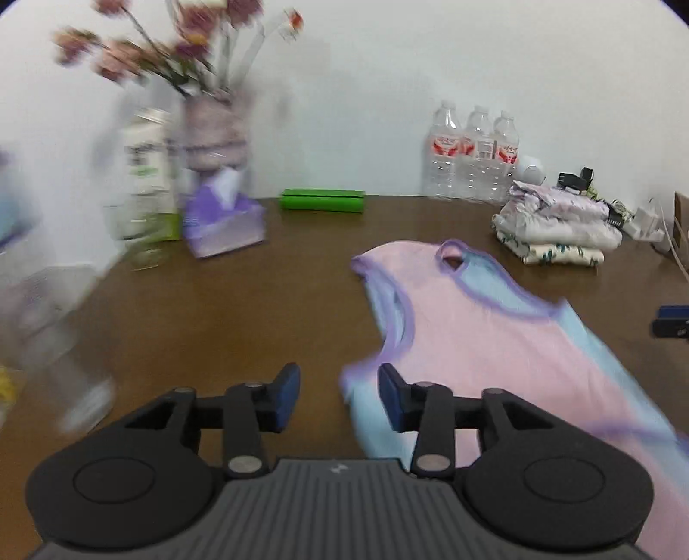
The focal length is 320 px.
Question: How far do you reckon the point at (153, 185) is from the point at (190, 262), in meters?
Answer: 0.154 m

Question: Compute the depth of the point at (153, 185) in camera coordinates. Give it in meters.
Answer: 0.438 m

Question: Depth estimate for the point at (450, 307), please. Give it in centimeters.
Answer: 34.5 cm

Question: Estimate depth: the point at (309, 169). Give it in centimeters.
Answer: 67.3 cm

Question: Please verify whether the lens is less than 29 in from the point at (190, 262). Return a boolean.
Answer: true

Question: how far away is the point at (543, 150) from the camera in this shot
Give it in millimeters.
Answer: 643 mm

